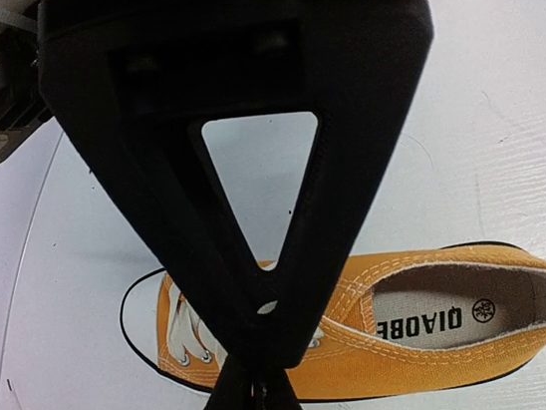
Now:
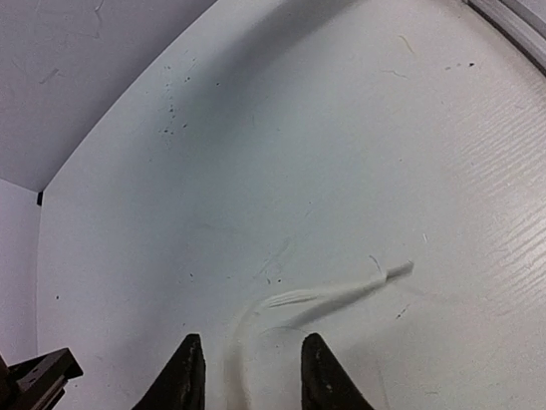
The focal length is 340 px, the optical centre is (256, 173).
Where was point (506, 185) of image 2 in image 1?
out of view
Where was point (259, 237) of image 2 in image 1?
hidden
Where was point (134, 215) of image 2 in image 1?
hidden
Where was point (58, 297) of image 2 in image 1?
hidden
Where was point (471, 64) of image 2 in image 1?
out of view
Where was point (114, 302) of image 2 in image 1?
hidden
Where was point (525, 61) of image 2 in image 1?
out of view
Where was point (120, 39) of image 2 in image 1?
out of view
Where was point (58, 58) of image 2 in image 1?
out of view
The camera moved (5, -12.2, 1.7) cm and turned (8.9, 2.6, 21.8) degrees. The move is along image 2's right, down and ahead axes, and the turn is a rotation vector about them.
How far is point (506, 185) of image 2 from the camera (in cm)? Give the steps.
Match in image 1: out of view, so can't triangulate
Depth ≈ 14.7 cm
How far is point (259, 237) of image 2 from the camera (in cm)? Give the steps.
Match in image 1: hidden, so can't triangulate
Depth ≈ 23.8 cm
